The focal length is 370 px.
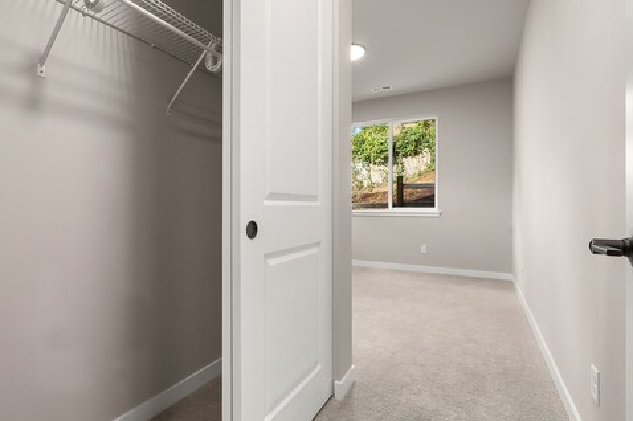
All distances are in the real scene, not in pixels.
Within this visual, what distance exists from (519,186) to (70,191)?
4.26 m

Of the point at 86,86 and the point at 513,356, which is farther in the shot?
the point at 513,356

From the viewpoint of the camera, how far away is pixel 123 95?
1.46 metres

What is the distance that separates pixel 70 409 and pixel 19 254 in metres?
0.59

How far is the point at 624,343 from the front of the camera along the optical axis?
42.9 inches

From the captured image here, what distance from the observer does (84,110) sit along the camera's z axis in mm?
1301

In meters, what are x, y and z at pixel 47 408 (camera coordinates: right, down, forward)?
(-0.91, 0.67, 1.15)

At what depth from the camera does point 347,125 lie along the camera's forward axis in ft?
6.45

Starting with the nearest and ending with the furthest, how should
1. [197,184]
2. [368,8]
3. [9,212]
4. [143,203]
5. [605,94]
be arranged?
1. [9,212]
2. [605,94]
3. [143,203]
4. [197,184]
5. [368,8]

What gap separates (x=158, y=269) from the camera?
1610 mm

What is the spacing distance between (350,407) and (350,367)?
0.79ft

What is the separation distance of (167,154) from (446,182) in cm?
468

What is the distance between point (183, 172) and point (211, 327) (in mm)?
843

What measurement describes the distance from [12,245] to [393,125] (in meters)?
5.53

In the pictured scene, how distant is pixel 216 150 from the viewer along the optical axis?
199 centimetres

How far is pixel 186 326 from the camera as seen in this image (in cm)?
176

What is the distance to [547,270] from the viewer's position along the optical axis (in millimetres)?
2413

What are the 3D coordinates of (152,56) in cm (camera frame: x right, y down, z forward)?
(-73, -68, 159)

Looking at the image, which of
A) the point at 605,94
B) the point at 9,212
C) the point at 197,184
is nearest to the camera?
the point at 9,212

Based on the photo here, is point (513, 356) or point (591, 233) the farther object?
point (513, 356)

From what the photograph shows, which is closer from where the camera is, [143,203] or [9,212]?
[9,212]

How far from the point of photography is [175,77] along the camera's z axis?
170cm

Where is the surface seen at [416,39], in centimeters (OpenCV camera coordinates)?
(100, -175, 390)
